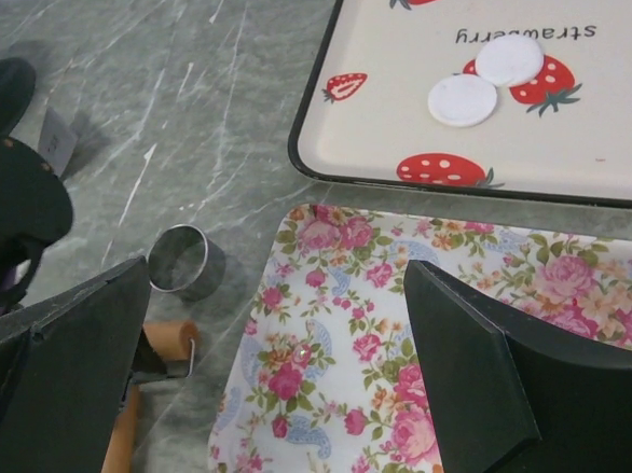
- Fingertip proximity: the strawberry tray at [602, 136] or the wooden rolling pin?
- The wooden rolling pin
